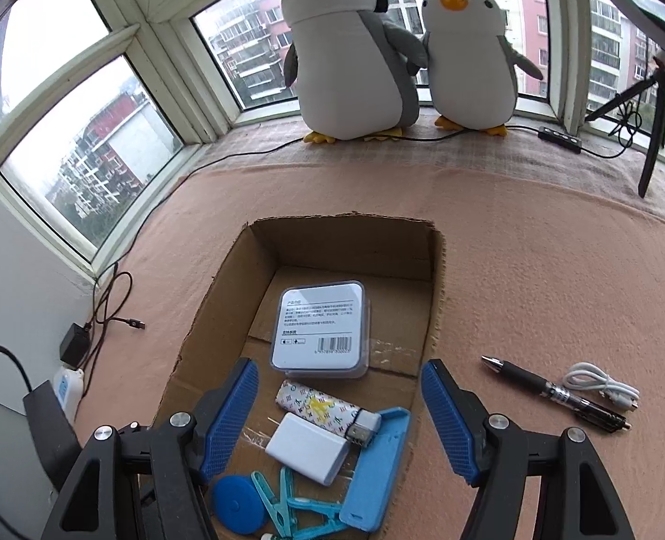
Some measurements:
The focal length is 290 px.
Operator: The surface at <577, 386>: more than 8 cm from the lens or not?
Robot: yes
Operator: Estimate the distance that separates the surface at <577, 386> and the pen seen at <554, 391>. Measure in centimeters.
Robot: 2.5 cm
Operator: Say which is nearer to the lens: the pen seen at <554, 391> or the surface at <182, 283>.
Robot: the pen seen at <554, 391>
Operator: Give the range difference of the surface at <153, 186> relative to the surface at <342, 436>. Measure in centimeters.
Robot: 36.5 cm
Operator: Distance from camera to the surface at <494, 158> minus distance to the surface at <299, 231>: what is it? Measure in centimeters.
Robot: 5.8 cm
